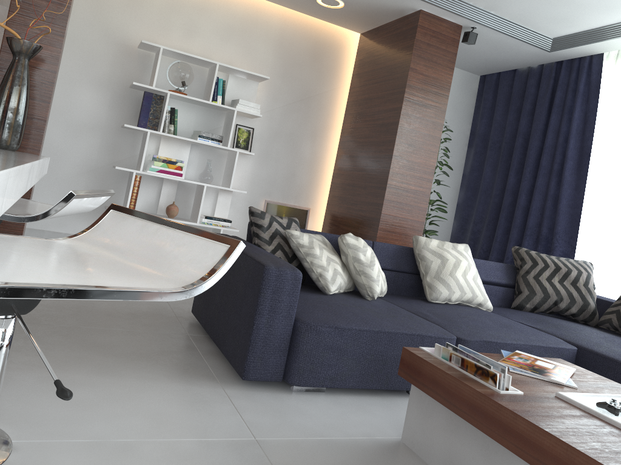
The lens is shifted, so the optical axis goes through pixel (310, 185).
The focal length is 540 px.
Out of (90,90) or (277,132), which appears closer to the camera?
(90,90)

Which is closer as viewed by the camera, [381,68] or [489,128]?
[381,68]

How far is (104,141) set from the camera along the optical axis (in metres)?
4.66

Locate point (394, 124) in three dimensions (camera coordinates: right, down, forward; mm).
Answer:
(717, -516, 4571)

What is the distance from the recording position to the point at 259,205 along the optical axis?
17.3 ft

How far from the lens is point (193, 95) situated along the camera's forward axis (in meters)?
4.95

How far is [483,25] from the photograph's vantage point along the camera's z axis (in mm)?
4601

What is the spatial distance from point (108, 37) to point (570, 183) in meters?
4.28

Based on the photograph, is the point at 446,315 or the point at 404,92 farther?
the point at 404,92

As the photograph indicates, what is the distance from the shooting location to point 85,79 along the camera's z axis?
4.57 meters

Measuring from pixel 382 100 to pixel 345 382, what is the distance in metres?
3.06

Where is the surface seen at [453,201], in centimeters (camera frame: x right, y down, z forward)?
(163, 20, 610)

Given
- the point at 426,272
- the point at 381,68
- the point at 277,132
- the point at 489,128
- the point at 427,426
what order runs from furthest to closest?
the point at 489,128 > the point at 277,132 > the point at 381,68 > the point at 426,272 > the point at 427,426

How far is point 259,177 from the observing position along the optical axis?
526cm

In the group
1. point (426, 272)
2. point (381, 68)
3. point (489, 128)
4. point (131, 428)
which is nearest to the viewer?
point (131, 428)

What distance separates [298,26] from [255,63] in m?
0.59

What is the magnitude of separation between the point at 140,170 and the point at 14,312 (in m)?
3.92

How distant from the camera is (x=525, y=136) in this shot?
5397 mm

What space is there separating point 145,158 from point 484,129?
3612 millimetres

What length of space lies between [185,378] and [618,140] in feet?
13.4

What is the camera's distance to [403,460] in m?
1.78

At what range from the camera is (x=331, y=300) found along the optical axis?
2610 mm

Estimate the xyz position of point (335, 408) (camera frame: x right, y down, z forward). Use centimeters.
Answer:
(10, 88, 211)
